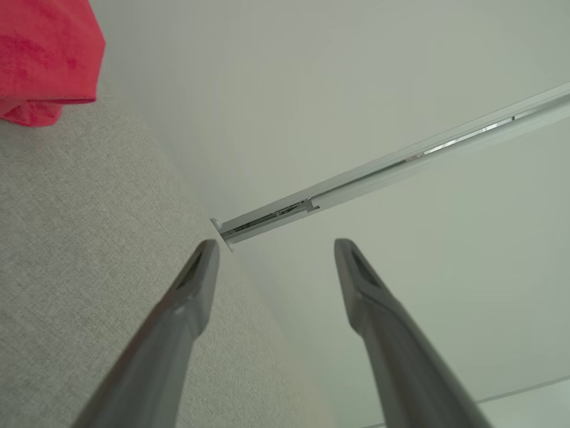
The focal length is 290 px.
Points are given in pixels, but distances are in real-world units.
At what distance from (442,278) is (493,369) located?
20.18 inches

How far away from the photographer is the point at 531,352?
3.255 ft

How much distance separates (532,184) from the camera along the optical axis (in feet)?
2.415

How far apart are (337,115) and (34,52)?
59.8 cm

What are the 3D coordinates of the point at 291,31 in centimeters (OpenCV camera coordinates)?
(1.4, -36.4, 59.1)

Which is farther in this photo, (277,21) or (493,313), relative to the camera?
(493,313)

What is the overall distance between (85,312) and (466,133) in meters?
0.792

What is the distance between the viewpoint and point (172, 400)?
0.205ft

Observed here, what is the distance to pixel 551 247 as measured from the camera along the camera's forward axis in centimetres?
81.2

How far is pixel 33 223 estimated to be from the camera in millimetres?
168

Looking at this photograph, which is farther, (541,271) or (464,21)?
(541,271)

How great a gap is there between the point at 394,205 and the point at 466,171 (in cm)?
18.9

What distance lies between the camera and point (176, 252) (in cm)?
29.7

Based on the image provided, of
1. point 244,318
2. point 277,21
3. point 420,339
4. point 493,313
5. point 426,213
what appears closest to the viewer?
point 420,339

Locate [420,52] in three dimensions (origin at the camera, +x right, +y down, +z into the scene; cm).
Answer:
(28.3, -33.7, 61.4)

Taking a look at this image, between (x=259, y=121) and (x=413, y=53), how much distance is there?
35.4cm

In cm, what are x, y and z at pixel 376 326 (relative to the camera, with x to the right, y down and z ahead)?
(2.3, 2.9, 7.3)

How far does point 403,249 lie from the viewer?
2.684ft

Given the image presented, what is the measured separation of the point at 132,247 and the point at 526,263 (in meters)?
1.035

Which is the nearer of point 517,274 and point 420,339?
point 420,339

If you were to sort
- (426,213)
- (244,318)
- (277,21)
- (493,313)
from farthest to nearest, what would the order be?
(493,313)
(426,213)
(277,21)
(244,318)

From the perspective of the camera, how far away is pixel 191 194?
41.5 cm

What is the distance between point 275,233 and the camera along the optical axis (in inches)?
31.44
